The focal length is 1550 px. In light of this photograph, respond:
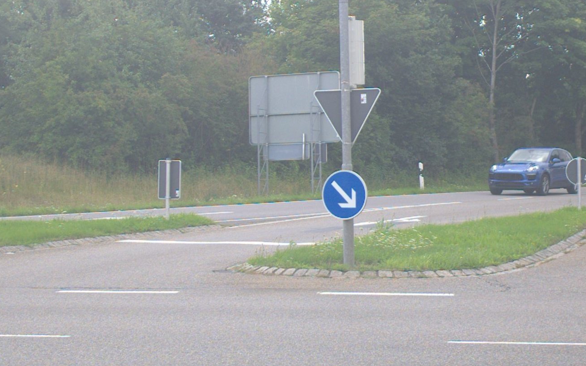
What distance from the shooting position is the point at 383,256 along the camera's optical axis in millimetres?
19322

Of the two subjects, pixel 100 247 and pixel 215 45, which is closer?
pixel 100 247

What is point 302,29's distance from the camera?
57933 mm

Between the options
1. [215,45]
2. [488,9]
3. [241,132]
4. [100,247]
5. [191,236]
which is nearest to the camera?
[100,247]

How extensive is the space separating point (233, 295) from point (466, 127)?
48.0 m

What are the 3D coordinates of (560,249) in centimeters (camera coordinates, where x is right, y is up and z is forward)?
(393, -97, 2267)

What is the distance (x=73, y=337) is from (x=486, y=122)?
178ft

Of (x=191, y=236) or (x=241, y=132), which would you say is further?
(x=241, y=132)

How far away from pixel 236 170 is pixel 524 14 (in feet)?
78.6

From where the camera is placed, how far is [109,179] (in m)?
46.4

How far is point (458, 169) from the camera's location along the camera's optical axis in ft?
204

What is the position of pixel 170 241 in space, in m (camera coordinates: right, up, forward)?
(-2.07, -0.98, 26.24)

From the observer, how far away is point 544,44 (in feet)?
232

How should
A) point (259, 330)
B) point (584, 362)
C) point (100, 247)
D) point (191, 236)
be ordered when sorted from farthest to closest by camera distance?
point (191, 236) > point (100, 247) > point (259, 330) > point (584, 362)

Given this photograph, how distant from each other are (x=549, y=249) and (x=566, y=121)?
56946mm

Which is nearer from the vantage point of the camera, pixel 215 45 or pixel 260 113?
pixel 260 113

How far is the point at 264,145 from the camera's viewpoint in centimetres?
5536

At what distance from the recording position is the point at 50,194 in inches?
1718

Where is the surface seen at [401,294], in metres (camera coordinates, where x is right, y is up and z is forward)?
(1.15, -1.17, 16.33)

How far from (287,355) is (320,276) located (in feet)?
23.8

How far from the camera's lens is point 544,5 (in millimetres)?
70795

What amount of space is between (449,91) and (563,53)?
10.1 m

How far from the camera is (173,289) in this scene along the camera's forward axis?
1708cm
